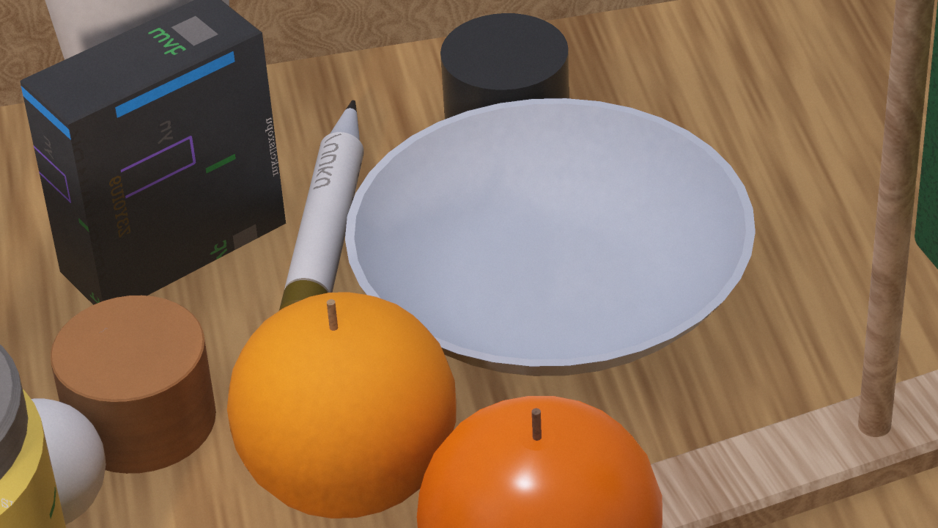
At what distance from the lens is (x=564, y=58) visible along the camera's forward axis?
0.85m

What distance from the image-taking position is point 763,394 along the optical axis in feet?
2.52

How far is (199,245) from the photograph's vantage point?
81.9cm

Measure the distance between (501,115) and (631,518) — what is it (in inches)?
8.39

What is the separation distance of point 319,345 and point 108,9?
17.2cm

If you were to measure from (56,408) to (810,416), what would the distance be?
0.23m

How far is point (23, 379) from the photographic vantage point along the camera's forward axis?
0.79 metres

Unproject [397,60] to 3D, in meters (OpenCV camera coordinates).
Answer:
(-0.027, -0.077, 0.909)

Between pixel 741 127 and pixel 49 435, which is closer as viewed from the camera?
pixel 49 435

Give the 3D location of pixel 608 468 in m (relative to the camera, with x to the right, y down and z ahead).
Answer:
(0.038, 0.056, 0.665)

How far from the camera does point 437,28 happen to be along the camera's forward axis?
4.162 ft

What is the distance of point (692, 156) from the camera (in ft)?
2.68

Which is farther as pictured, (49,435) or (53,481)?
(49,435)

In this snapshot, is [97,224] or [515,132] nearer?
[97,224]

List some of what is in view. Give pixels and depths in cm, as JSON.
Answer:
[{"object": "marker", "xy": [326, 212], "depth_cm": 82.1}, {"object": "bowl", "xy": [552, 234], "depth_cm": 82.5}]

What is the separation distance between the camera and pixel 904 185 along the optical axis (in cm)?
66.9

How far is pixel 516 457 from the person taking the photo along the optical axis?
0.66m

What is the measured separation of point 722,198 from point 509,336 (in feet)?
0.28
